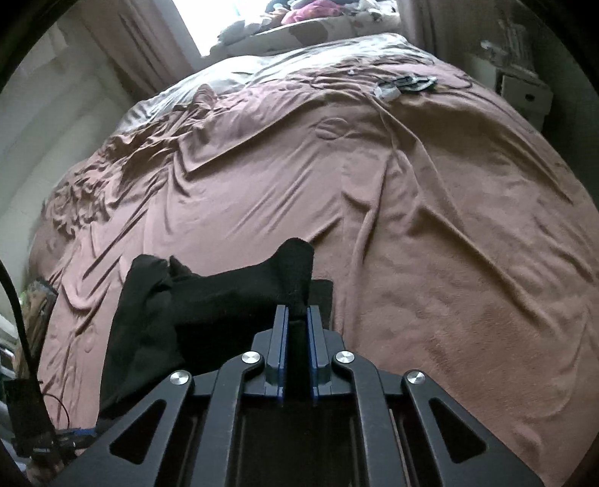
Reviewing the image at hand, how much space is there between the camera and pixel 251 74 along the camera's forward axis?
741 millimetres

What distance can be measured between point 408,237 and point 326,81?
1.503ft

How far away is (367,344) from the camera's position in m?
0.169

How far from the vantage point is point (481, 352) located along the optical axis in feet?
0.441

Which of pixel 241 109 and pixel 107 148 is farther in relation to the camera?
pixel 107 148

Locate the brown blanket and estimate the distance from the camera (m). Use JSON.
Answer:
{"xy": [433, 232], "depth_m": 0.207}

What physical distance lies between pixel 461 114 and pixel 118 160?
39.20 inches

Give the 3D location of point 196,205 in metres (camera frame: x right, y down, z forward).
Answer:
(-0.163, -0.061, 0.360)

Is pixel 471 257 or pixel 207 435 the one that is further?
pixel 471 257

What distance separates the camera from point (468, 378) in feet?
0.418

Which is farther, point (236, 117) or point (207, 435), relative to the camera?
point (236, 117)

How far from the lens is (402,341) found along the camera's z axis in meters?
0.163

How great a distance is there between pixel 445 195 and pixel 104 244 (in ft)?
2.039

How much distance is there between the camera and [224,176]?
0.382 m

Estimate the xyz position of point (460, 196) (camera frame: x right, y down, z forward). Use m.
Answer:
(0.174, -0.053, 0.219)

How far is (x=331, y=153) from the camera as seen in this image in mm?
325

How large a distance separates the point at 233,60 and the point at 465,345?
126.7 cm

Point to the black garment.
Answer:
(209, 301)

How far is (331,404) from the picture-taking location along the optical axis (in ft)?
0.212
